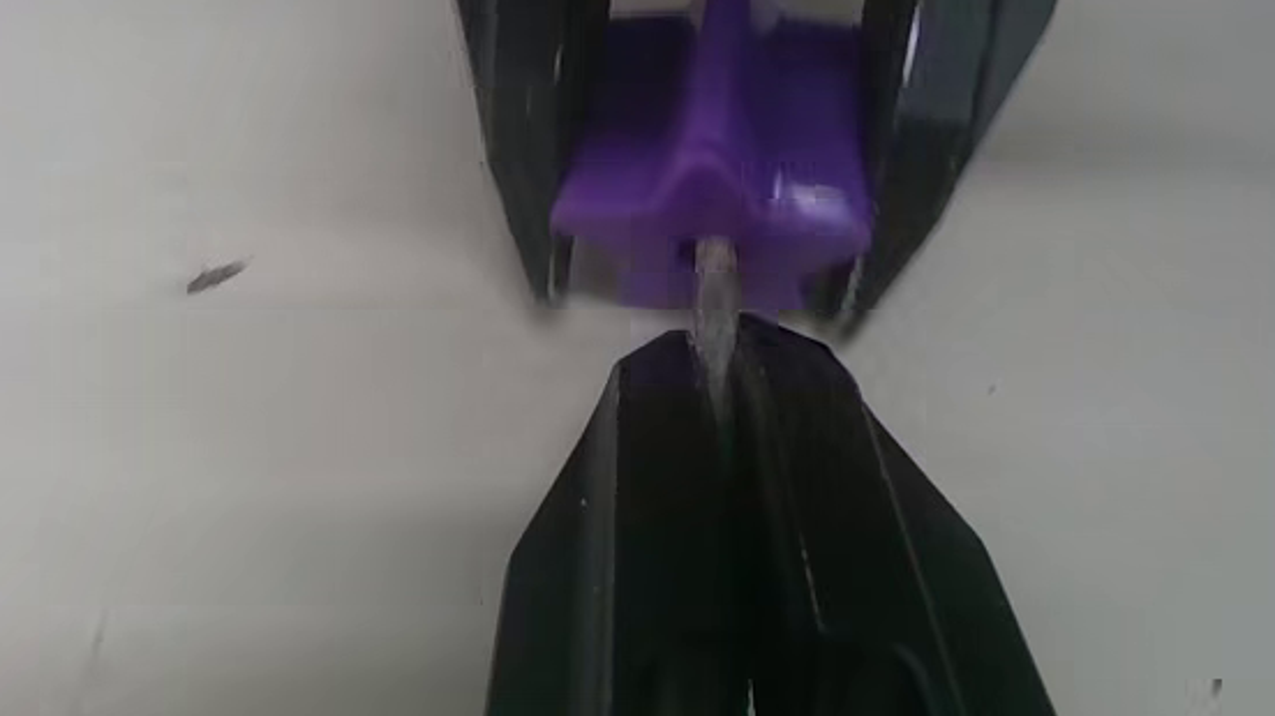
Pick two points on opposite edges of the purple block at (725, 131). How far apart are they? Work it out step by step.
Actual size ≈ 2.9 cm
Edge pixels: (582, 125), (864, 137)
Apparent size = √((864 - 582)² + (137 - 125)²) = 282 px
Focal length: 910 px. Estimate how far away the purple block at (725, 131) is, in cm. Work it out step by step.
Depth = focal length · actual size / apparent size = 910 · 2.9 / 282 = 9.4 cm
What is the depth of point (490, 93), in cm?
9.1
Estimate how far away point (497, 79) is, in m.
0.090
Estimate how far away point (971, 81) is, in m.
0.087
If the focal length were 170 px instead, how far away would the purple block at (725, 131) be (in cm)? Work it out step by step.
Depth = focal length · actual size / apparent size = 170 · 2.9 / 282 = 1.7 cm
